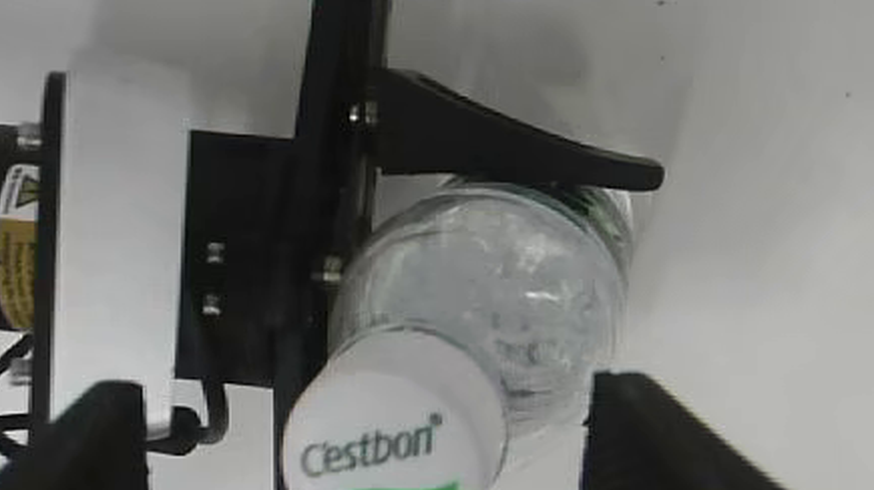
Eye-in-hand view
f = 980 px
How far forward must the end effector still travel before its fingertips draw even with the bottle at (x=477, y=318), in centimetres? Estimated 6.3 centimetres.
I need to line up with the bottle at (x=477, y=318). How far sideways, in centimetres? Approximately 2.2 centimetres to the right.
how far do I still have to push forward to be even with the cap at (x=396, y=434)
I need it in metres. Still 0.013 metres.
